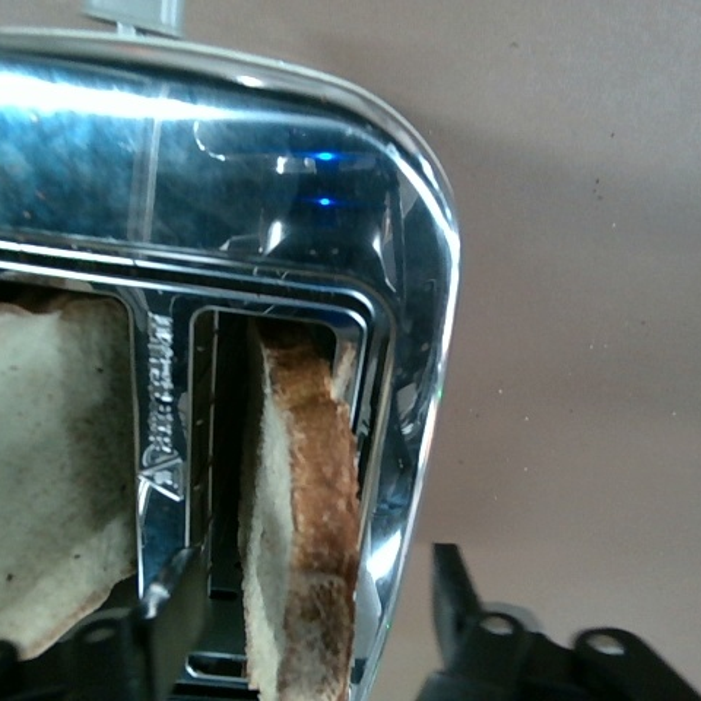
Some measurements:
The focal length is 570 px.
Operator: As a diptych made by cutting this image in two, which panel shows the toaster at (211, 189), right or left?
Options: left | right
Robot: left
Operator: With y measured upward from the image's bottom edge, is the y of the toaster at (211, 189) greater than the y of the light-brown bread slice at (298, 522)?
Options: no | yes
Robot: yes
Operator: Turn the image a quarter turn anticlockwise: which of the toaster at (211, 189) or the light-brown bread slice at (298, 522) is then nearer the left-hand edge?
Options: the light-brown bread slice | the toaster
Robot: the toaster
